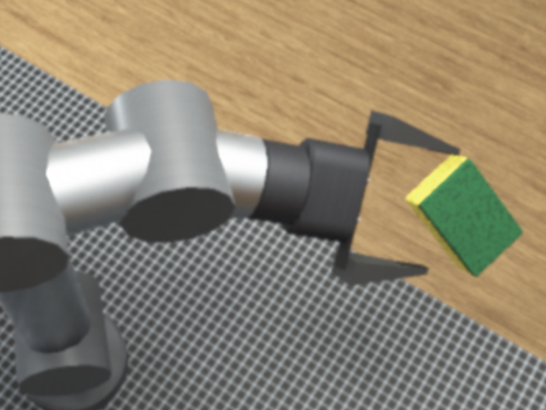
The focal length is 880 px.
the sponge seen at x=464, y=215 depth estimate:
77.7 cm
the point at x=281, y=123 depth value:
197.5 cm
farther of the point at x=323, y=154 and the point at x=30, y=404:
The point at x=30, y=404
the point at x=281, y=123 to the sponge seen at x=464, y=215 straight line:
122.2 cm
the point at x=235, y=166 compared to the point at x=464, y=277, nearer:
The point at x=235, y=166
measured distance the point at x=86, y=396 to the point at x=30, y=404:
7.3 cm
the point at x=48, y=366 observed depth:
79.1 cm
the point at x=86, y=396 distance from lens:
88.9 cm
